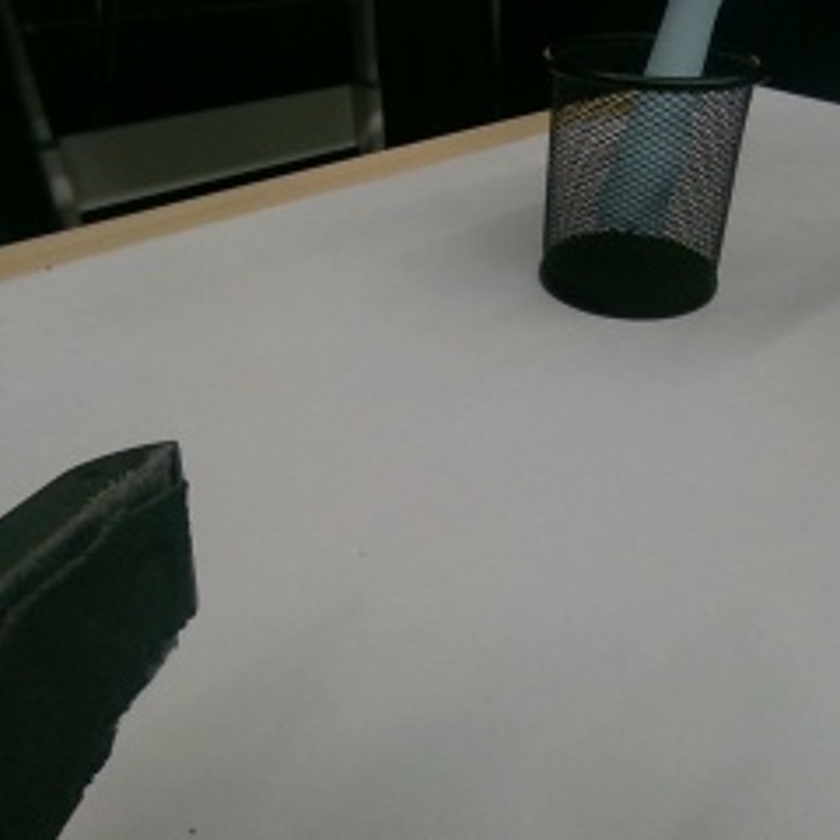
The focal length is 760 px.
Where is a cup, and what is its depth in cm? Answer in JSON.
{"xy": [645, 131], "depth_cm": 28.4}
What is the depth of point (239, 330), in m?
0.316
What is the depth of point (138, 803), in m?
0.157
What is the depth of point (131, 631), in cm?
7.6
